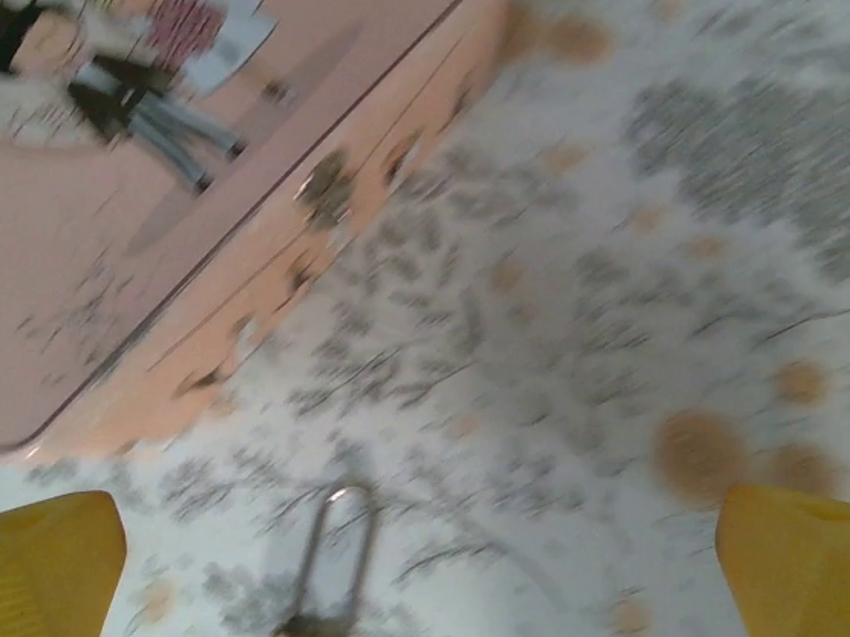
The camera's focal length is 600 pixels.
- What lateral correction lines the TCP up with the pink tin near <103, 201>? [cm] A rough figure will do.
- 9 cm left.
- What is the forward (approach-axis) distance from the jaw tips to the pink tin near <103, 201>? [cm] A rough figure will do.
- 10 cm.
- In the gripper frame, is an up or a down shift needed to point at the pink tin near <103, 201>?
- Up.
